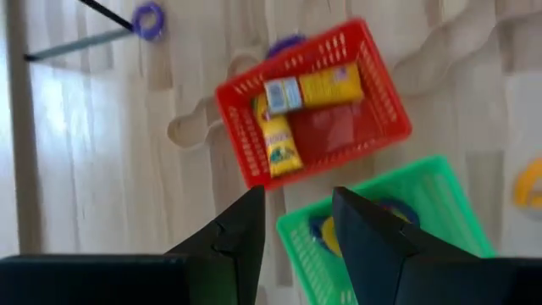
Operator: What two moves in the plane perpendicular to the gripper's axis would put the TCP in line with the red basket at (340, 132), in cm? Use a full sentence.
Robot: Aligning the claw with the red basket at (340, 132) in the tool frame takes 6.0 centimeters to the right and 2.1 centimeters down.
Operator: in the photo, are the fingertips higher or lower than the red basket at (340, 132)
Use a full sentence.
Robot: In the photo, the fingertips appear lower than the red basket at (340, 132).
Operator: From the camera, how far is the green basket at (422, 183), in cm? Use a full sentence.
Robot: The distance between the lens and the green basket at (422, 183) is 26.6 centimeters.
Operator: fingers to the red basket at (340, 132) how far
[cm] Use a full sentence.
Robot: The distance separating the red basket at (340, 132) from the fingertips is 19.4 centimeters.
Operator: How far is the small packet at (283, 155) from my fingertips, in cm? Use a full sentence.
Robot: The distance from the fingertips to the small packet at (283, 155) is 15.7 centimeters.
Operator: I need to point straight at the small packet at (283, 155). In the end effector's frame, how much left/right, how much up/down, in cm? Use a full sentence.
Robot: The sideways and vertical offset from the gripper's axis to the small packet at (283, 155) is 0.1 centimeters to the left and 3.6 centimeters down.
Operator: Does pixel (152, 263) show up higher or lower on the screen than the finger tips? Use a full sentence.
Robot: Pixel (152, 263) is lower in the camera image.
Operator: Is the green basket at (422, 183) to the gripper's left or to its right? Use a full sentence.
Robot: Relative to the end effector, the green basket at (422, 183) falls on the right.
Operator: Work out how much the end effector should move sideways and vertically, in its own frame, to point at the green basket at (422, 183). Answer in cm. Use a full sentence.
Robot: To line the gripper up with the green basket at (422, 183) in its own frame, it should move 13.5 centimeters to the right and 6.2 centimeters down.
